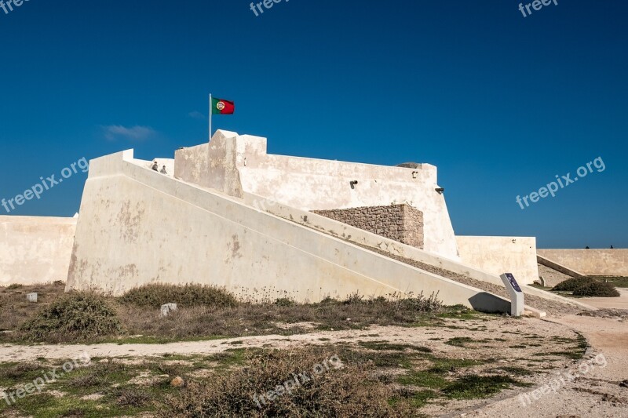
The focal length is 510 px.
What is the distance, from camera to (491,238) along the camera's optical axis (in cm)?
2667

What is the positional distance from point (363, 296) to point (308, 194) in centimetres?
826

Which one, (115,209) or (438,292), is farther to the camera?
(115,209)

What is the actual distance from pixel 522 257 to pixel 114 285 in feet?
66.9

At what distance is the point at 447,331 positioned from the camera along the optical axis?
9.18 meters

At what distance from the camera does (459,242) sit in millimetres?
25828

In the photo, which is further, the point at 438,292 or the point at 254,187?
the point at 254,187

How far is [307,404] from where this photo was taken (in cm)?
360

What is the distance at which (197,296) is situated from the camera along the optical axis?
14.0m

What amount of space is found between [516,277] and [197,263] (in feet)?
59.0

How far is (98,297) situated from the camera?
1023 cm

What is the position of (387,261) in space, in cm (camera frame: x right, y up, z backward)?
(178, -128, -1230)

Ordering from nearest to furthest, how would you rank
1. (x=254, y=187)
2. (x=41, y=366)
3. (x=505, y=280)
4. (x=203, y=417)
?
(x=203, y=417) → (x=41, y=366) → (x=505, y=280) → (x=254, y=187)

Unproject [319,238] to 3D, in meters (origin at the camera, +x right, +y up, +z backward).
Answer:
(0.13, -0.78, -13.24)

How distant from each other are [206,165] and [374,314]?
11.3 meters

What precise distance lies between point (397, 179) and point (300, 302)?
10.9 meters

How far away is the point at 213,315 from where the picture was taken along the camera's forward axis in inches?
444

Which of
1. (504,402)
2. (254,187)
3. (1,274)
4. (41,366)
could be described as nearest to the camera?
(504,402)

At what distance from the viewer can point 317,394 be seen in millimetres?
3648

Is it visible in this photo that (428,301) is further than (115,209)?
No

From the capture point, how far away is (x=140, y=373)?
633cm

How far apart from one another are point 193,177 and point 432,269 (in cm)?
1094

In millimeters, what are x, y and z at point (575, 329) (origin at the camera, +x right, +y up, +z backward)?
(4873, -2250, -9414)
